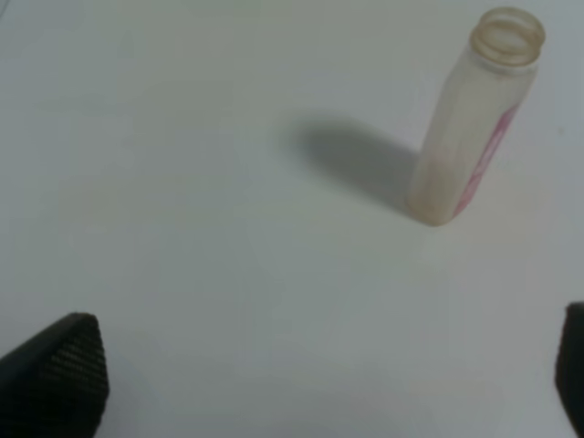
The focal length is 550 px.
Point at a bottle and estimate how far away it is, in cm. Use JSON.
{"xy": [487, 84], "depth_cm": 30.4}
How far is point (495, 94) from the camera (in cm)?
30.7
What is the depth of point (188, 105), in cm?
47.3
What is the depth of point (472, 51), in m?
0.30
